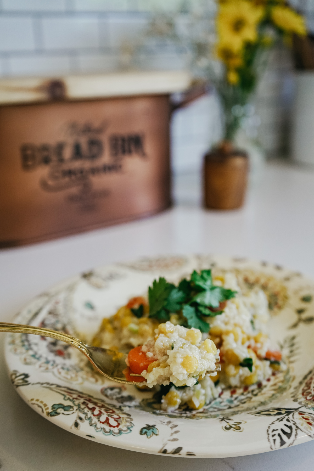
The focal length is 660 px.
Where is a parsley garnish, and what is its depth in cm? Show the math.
Pixel: (188, 299)
Opposite edges: (135, 314), (234, 295)
Size in pixels = √((234 − 135)² + (314 − 295)²) = 101 px
Actual size ≈ 8.3 cm
Distance from the camera = focal length × actual size ÷ size in pixels = 660 × 8.3 ÷ 101 = 54.2 cm
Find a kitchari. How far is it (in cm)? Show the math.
Pixel: (194, 337)
Opposite edges: (93, 340), (268, 336)
Size in pixels = √((268 − 93)² + (340 − 336)²) = 175 px
Actual size ≈ 14.3 cm
Distance from the camera = focal length × actual size ÷ size in pixels = 660 × 14.3 ÷ 175 = 53.9 cm
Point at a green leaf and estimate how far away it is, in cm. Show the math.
Pixel: (158, 296)
Opposite edges: (151, 317), (163, 278)
Size in pixels = √((163 − 151)² + (317 − 278)²) = 41 px
Actual size ≈ 3.4 cm
Distance from the camera = focal length × actual size ÷ size in pixels = 660 × 3.4 ÷ 41 = 54.7 cm
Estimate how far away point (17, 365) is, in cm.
50.7
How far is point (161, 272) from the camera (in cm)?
65.1
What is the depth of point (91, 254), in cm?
76.0
